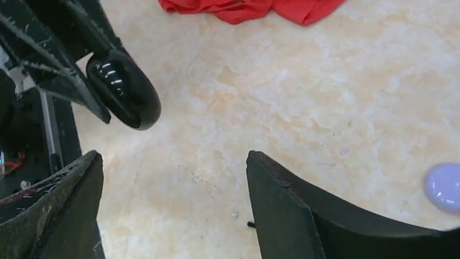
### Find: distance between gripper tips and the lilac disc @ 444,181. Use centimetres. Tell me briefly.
From the end effector fingertips to the lilac disc @ 444,181 it is 32.3 cm.

